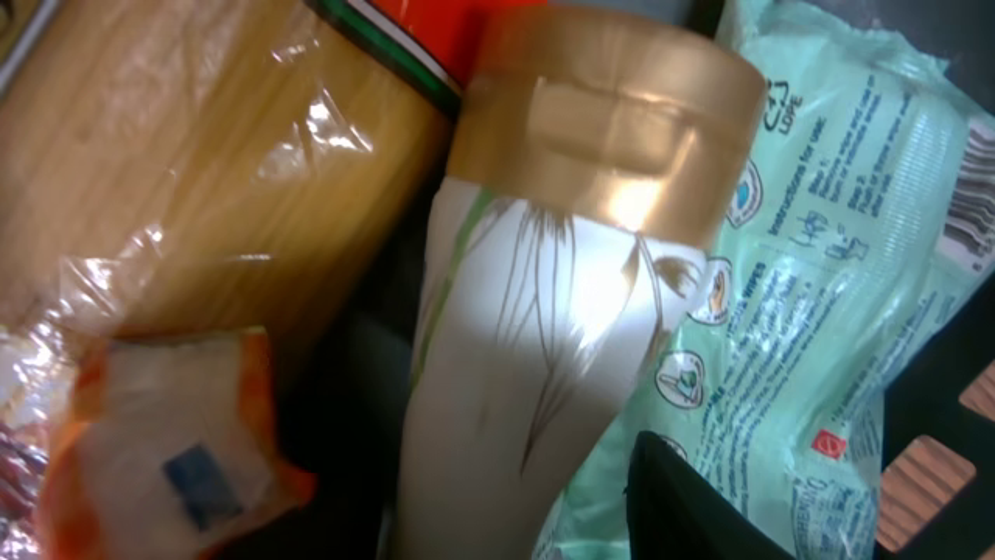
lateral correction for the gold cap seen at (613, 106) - Right.
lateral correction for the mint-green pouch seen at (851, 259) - Right.
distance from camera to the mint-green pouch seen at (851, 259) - 0.093 meters.
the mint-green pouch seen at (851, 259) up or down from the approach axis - Up.
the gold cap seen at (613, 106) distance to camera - 0.063 meters.
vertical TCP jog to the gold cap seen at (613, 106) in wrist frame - Up 0.064 meters.
